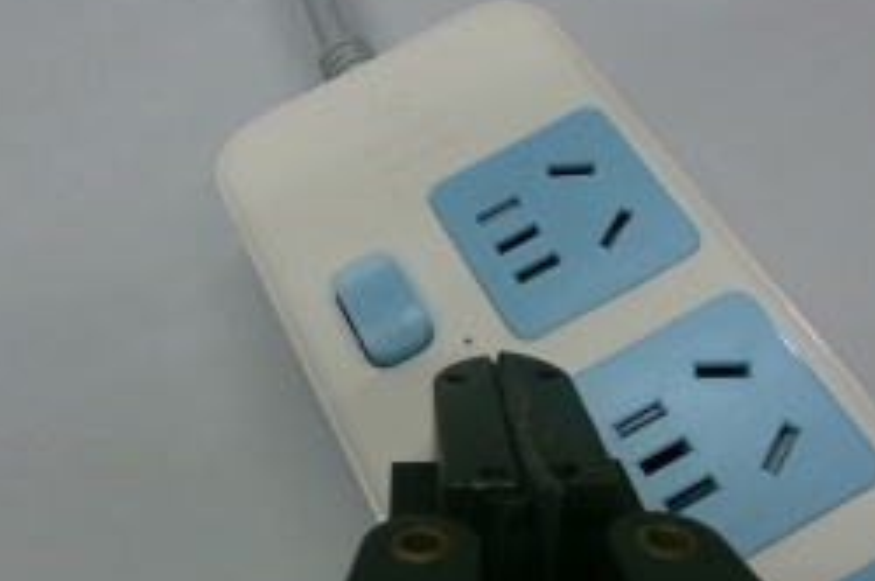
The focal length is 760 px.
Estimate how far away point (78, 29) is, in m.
0.204
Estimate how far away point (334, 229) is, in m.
0.131
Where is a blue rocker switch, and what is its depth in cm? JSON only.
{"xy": [379, 309], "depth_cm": 12.2}
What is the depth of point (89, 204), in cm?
18.0
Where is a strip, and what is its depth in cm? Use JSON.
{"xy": [358, 173], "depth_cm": 13.5}
